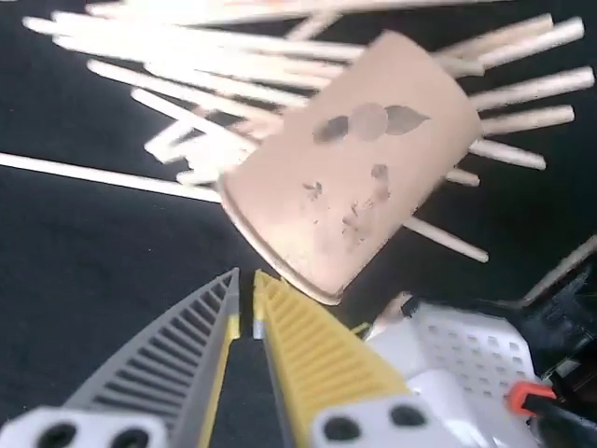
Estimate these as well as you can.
**Question:** What is the distance between the camera and the chopsticks at x=187, y=55?
A. 13.6 cm
B. 21.3 cm
**Answer:** B

**Question:** What's the camera's distance to the spot at pixel x=381, y=26?
A. 5.4 cm
B. 20.1 cm
C. 10.4 cm
D. 2.8 cm
**Answer:** B

**Question:** Calculate the distance from the spot at pixel x=282, y=77 to the chopsticks at x=187, y=55.
A. 9.7 cm
B. 4.9 cm
**Answer:** B

